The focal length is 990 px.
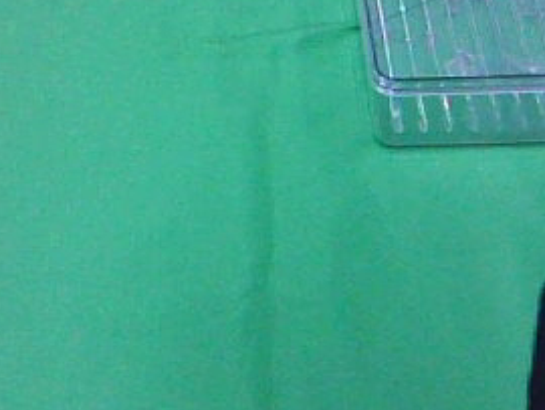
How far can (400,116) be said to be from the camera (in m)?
0.437

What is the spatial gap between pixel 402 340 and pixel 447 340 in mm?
17

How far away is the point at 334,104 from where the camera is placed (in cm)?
45.8

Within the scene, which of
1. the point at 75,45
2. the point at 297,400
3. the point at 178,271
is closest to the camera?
the point at 297,400

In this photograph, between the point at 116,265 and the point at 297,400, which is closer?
the point at 297,400

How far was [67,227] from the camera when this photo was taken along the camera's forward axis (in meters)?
0.419

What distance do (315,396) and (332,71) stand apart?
161 mm

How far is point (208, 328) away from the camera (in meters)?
0.394

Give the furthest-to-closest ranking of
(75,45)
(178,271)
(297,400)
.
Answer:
(75,45)
(178,271)
(297,400)

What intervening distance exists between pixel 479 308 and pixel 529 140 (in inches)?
3.42

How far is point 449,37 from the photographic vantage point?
482mm

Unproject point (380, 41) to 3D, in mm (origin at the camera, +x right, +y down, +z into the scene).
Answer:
(52, -79, 478)

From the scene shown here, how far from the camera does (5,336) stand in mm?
392

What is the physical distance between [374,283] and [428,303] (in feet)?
0.073

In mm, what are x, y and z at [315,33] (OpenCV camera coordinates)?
(22, -84, 484)

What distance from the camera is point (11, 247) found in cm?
41.3

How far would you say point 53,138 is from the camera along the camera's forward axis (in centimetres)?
44.6

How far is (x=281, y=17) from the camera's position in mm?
490

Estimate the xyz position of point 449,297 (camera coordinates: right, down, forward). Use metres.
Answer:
(0.069, 0.036, 0.403)

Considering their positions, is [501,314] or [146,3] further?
[146,3]

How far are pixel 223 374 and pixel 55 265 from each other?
0.274ft

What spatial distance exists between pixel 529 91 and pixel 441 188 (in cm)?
5.7

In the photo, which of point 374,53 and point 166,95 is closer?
point 374,53
